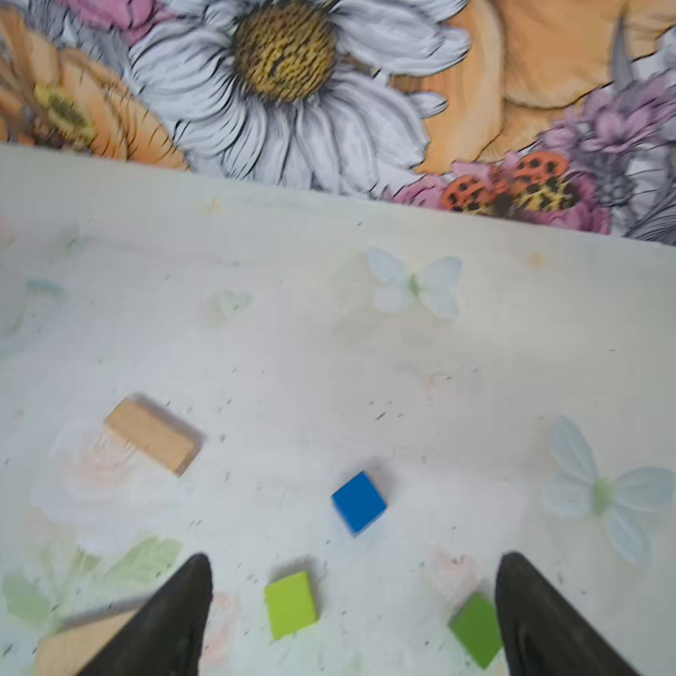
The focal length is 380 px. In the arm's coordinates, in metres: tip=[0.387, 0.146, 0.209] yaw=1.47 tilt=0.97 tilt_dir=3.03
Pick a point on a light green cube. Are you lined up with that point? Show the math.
Light green cube: at (290, 604)
Where the gripper would land if lowered vertically: (344, 581)
Error right in the picture ≈ -0.036 m
Error up in the picture ≈ -0.013 m
Picture right, in the arm's axes = (cos(yaw), sin(yaw)) = (cos(1.47), sin(1.47)) = (0.101, 0.995)
Picture up, in the arm's axes = (-sin(yaw), cos(yaw)) = (-0.995, 0.101)
Move = error right × picture right + error up × picture up = -0.036 × (0.101, 0.995) + (-0.013) × (-0.995, 0.101) = (0.009, -0.037) m
Goal = tip + move = (0.387, 0.146) + (0.009, -0.037) = (0.396, 0.109) m
Distance to move = √(0.009² + (-0.037)²) = 0.038 m
Lined up (within 0.02 m)? 0.038 ≥ 0.02, so no
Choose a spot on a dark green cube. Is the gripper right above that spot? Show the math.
Dark green cube: at (476, 628)
Where the gripper would land if lowered vertically: (344, 581)
Error right in the picture ≈ 0.087 m
Error up in the picture ≈ -0.026 m
Picture right, in the arm's axes = (cos(yaw), sin(yaw)) = (cos(1.47), sin(1.47)) = (0.101, 0.995)
Picture up, in the arm's axes = (-sin(yaw), cos(yaw)) = (-0.995, 0.101)
Move = error right × picture right + error up × picture up = 0.087 × (0.101, 0.995) + (-0.026) × (-0.995, 0.101) = (0.035, 0.084) m
Goal = tip + move = (0.387, 0.146) + (0.035, 0.084) = (0.422, 0.230) m
Distance to move = √(0.035² + 0.084²) = 0.091 m
Lined up (within 0.02 m)? 0.091 ≥ 0.02, so no
